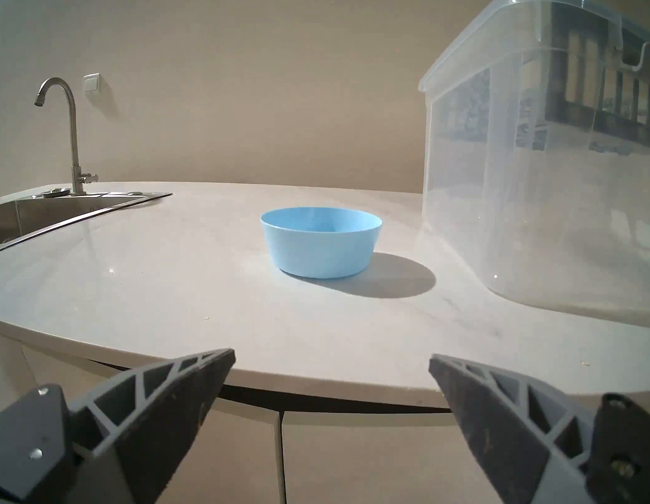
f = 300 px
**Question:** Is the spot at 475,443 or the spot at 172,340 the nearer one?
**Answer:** The spot at 475,443 is in front.

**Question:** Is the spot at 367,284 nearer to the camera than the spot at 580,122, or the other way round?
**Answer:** The spot at 580,122 is closer to the camera.

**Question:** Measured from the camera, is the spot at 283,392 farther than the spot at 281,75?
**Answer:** no

